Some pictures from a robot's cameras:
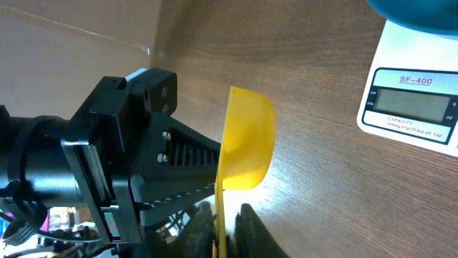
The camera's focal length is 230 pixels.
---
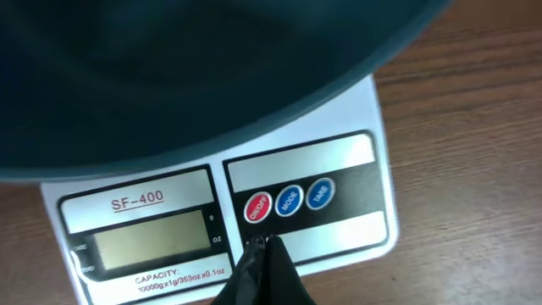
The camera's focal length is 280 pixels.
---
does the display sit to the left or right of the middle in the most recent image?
left

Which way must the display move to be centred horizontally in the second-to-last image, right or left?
left

